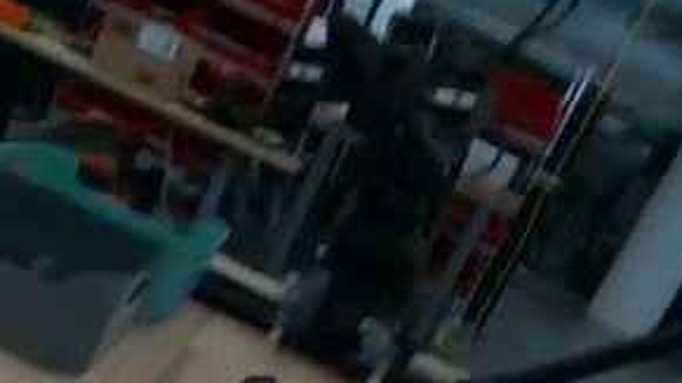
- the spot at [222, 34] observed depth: 3.71 meters
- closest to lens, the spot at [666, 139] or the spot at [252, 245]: The spot at [252, 245]
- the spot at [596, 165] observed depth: 4.83 meters
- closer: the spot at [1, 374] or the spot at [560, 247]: The spot at [1, 374]
